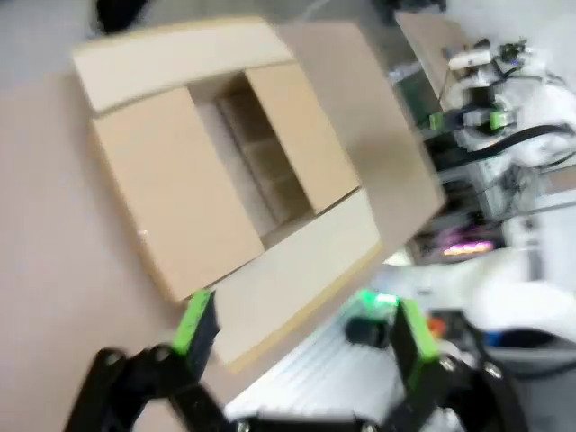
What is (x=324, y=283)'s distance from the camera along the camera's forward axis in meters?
0.476

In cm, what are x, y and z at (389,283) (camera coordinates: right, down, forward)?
(26.6, 16.6, 83.2)

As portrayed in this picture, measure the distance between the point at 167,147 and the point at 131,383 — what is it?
1.086 ft

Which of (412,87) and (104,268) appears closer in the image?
(104,268)

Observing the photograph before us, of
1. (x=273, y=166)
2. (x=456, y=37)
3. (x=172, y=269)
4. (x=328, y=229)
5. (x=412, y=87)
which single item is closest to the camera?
(x=172, y=269)

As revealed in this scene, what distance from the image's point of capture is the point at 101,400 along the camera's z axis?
0.225ft

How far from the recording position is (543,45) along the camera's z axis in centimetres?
182.9

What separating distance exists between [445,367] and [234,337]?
0.338m

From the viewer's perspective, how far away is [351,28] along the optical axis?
2.645 ft

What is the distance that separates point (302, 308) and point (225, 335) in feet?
0.397

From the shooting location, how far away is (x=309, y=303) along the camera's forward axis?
45.7cm

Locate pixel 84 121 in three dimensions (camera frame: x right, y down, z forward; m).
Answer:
(-0.308, -0.150, 0.408)

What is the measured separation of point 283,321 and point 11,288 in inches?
15.34

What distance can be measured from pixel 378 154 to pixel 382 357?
22.34 inches

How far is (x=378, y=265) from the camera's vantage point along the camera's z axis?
694 mm

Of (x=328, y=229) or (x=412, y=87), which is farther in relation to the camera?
(x=412, y=87)

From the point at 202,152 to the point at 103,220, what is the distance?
0.589 ft

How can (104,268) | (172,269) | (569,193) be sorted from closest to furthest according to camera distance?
(172,269), (104,268), (569,193)

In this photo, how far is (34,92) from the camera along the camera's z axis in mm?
362

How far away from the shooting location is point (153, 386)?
0.283 ft

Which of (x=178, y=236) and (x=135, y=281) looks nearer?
(x=178, y=236)

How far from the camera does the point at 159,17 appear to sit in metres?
1.375

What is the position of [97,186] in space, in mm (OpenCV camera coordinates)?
(-275, -49, 412)
